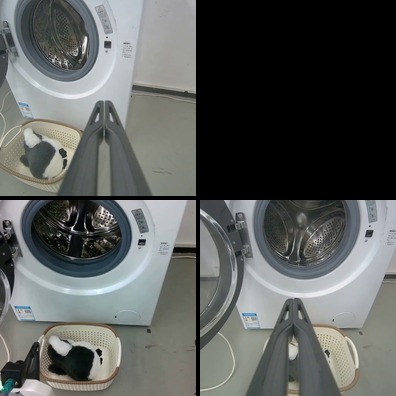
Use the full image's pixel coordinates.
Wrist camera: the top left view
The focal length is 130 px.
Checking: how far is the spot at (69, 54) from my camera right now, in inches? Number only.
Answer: 34.7
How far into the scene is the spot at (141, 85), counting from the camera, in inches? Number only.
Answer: 41.4
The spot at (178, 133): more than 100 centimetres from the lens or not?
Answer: no
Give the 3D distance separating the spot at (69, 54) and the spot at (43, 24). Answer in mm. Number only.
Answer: 279
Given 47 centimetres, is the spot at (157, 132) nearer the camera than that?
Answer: no
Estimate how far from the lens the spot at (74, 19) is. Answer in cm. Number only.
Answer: 75.9
